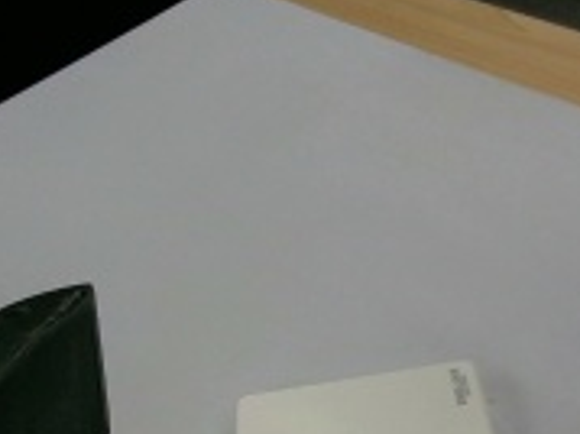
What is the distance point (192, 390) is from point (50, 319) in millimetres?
213

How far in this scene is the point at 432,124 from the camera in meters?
0.38

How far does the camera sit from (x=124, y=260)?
1.156 feet

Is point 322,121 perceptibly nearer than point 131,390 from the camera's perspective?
No

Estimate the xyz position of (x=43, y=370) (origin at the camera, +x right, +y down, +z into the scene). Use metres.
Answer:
(-0.027, 0.017, 0.079)

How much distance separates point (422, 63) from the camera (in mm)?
430

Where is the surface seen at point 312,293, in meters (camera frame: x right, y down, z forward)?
(0.010, 0.034, 0.312)

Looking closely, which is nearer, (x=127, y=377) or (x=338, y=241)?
(x=127, y=377)

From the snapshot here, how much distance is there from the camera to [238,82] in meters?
0.46

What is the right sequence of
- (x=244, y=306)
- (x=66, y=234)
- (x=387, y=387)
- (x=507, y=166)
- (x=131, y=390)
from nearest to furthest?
(x=387, y=387) < (x=131, y=390) < (x=244, y=306) < (x=507, y=166) < (x=66, y=234)

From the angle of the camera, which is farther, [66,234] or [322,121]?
[322,121]

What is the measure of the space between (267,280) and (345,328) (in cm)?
4.8

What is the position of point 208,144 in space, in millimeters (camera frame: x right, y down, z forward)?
(-45, -41, 411)

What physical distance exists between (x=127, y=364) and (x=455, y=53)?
296 millimetres

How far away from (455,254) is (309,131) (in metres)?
0.13

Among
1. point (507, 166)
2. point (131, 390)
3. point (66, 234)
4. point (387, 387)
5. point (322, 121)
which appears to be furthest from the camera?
point (322, 121)

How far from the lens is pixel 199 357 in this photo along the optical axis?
11.74 inches

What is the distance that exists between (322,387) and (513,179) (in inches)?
6.18

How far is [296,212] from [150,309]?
0.279 feet

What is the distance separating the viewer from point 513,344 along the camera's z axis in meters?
0.27

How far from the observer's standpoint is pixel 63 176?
1.362 feet

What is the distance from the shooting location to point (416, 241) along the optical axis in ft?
1.06

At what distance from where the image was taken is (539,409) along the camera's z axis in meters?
0.25
